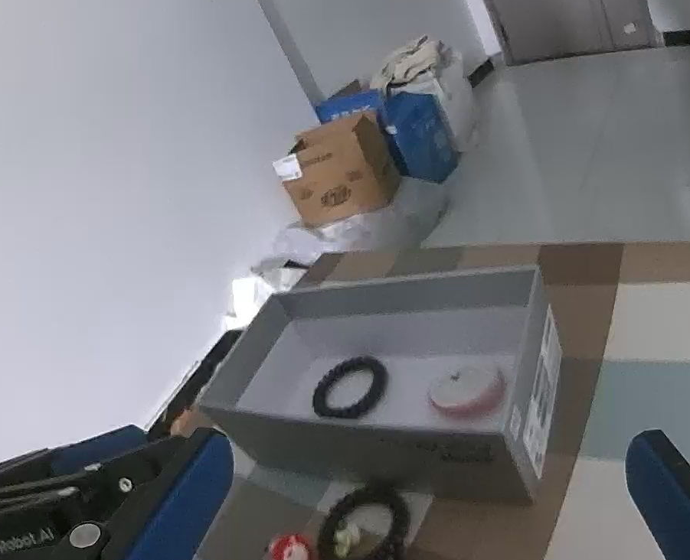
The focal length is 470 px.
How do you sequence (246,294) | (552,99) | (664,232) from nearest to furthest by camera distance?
(664,232) < (246,294) < (552,99)

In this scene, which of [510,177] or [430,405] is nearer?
[430,405]

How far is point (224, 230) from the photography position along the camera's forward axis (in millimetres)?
1232

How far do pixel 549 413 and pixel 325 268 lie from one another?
0.28 metres

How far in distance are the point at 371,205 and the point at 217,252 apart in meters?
0.43

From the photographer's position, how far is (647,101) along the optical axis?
4.462ft

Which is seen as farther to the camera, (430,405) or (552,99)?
(552,99)

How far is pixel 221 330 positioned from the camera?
1.23 m

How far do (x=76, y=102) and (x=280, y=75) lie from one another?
62.8cm

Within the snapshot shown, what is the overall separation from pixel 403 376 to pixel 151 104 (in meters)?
1.05

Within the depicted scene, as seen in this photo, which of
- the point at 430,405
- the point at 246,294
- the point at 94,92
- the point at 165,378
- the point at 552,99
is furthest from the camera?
the point at 552,99

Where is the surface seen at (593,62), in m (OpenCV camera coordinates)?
(1.161, -1.092, 1.901)

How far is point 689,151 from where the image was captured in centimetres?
101.7

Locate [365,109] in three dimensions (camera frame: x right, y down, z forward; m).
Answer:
(0.046, -0.485, 1.284)

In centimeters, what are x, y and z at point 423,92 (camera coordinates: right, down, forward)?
(23.7, -60.7, 143.1)

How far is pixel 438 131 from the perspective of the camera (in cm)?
144.9

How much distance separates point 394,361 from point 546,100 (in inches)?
71.33

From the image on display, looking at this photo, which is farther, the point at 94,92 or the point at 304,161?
the point at 304,161

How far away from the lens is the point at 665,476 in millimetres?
71

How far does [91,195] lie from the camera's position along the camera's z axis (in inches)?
38.12

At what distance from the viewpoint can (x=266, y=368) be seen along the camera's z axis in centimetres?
31.1

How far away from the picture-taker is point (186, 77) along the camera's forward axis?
43.65 inches

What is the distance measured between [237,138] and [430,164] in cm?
59.7
